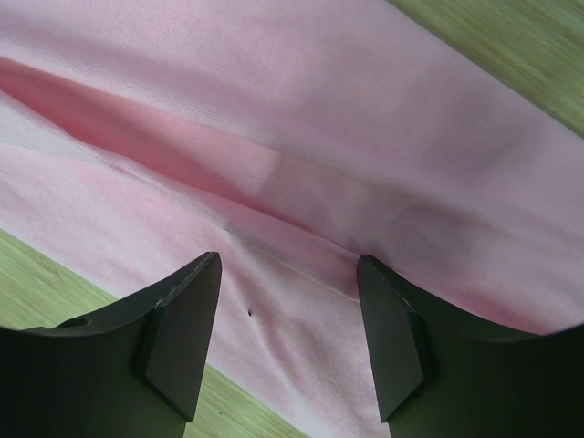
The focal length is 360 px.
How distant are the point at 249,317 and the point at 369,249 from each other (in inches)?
2.78

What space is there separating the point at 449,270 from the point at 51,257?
8.26 inches

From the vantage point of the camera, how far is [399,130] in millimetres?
135

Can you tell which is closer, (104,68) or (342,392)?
(104,68)

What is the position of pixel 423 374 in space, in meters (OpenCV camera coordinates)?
(0.027, 0.033, 0.074)

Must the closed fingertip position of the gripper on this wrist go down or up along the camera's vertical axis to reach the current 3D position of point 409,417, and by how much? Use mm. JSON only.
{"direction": "down", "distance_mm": 30}

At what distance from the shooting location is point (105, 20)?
0.476 feet

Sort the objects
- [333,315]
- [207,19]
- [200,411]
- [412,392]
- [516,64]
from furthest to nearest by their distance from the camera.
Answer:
[200,411], [333,315], [207,19], [516,64], [412,392]

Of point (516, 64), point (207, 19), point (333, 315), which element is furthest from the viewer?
point (333, 315)

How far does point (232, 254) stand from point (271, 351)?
0.057 meters

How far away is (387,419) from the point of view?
10.4 cm

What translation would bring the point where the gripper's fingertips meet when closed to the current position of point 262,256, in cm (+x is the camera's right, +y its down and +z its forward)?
(-1.1, 0.0, 1.5)

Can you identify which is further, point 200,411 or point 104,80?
point 200,411

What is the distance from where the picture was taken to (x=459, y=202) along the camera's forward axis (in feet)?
0.453

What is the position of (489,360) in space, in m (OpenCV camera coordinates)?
(0.028, 0.020, 0.050)

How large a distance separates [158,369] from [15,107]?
15.3cm

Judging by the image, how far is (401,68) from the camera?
127 mm

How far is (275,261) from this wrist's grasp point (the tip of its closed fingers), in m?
0.015

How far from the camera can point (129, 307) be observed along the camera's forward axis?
0.284 feet

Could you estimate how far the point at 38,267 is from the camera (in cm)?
22.0

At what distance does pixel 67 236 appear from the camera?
0.636ft

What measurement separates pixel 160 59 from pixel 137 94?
0.058 feet

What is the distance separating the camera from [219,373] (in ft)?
0.663

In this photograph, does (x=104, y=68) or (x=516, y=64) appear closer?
(x=516, y=64)

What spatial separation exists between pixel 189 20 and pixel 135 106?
4.4cm

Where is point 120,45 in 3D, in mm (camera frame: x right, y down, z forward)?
(-72, -72, 147)

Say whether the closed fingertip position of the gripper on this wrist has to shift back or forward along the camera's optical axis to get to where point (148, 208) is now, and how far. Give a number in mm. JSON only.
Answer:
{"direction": "forward", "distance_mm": 26}
